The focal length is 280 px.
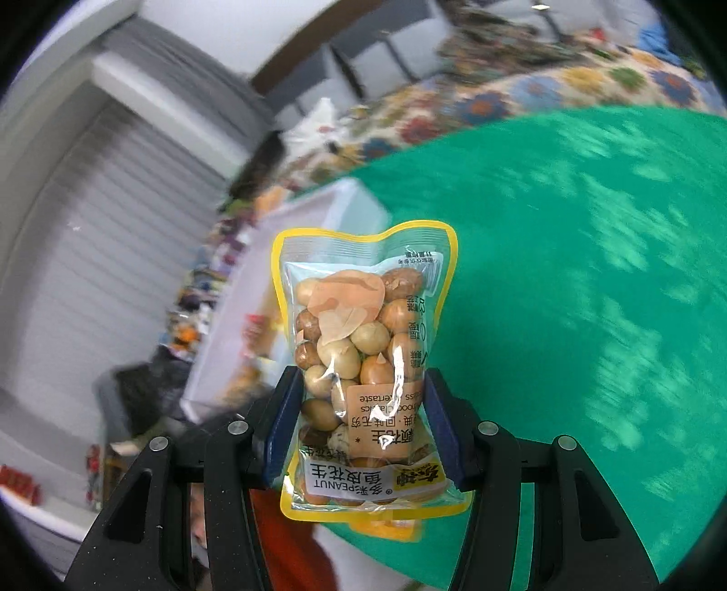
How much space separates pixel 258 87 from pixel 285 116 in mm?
409

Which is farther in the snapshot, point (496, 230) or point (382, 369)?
point (496, 230)

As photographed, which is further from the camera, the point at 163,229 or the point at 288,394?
the point at 163,229

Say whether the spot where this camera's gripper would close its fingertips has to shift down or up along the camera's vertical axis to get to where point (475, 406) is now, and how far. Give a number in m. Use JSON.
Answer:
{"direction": "down", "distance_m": 0.072}

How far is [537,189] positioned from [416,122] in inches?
23.95

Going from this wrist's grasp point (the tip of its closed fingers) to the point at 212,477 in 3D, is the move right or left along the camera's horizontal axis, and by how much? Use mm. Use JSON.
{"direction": "left", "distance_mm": 39}

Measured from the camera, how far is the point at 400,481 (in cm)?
9.8

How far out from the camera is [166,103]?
1.176 meters

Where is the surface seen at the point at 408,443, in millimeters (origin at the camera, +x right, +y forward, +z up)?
(19, 101, -57)

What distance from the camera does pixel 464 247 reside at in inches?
14.11

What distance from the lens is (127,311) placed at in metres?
2.180

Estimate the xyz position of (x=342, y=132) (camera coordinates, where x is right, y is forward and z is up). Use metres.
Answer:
(-0.072, 1.017, 0.702)

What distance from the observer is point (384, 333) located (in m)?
0.115

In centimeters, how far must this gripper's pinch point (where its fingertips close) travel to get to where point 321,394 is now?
2.4

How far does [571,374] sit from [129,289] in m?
3.257

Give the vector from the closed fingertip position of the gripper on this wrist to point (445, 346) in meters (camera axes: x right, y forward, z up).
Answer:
(0.098, 0.184, -0.016)

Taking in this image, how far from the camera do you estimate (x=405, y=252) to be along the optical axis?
0.132m

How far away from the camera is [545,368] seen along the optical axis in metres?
0.228

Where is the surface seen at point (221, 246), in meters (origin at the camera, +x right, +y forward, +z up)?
(-0.564, 1.032, 0.222)

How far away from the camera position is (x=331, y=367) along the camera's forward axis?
4.46 inches

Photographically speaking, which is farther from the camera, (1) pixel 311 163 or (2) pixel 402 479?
(1) pixel 311 163

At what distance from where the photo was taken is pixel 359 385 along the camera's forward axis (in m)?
0.110

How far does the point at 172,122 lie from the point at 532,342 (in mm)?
2195

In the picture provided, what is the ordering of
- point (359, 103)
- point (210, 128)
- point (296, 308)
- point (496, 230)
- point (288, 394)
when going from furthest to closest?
point (210, 128) > point (359, 103) > point (496, 230) > point (296, 308) > point (288, 394)

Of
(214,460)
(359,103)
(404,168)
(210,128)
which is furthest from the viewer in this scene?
(210,128)

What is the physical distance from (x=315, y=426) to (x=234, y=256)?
1062mm

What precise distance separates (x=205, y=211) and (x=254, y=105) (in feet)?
5.247
